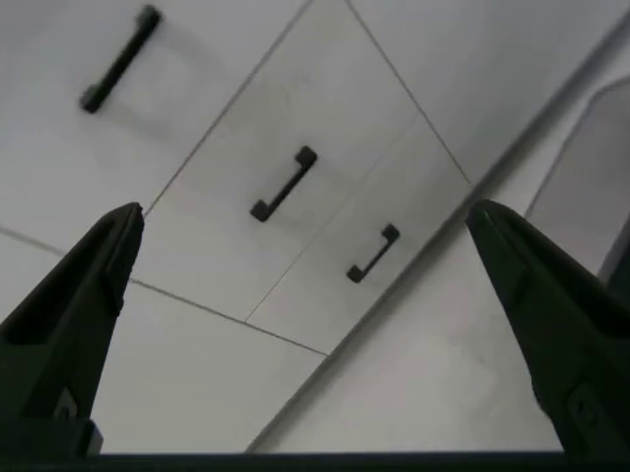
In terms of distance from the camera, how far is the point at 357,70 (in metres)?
0.475

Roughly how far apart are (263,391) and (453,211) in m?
0.397

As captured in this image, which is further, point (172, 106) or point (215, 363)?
point (215, 363)

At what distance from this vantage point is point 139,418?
21.50 inches

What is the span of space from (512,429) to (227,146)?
0.550 m

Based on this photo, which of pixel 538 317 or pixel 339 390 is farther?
pixel 339 390

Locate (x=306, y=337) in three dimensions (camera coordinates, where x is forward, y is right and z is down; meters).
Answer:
(0.641, -0.014, 0.152)

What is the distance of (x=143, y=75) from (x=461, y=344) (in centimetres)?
59.5

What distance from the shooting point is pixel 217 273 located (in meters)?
0.503

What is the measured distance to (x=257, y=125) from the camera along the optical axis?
444 mm

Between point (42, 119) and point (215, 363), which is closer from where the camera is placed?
point (42, 119)

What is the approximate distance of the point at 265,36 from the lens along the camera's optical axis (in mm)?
406

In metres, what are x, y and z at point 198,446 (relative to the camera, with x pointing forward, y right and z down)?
(0.630, -0.175, 0.317)

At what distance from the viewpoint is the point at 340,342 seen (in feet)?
2.259

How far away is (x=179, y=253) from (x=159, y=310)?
75 mm

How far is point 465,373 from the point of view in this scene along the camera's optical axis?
2.248ft

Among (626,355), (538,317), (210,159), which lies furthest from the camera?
(210,159)

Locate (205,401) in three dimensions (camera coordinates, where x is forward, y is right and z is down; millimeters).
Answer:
(593, -155, 234)

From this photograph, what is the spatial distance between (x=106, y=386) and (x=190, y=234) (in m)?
0.217

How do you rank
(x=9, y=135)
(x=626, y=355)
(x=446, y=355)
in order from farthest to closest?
(x=446, y=355)
(x=9, y=135)
(x=626, y=355)

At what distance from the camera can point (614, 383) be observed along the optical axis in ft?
0.257

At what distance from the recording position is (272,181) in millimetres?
485

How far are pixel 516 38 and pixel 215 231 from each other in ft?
1.478
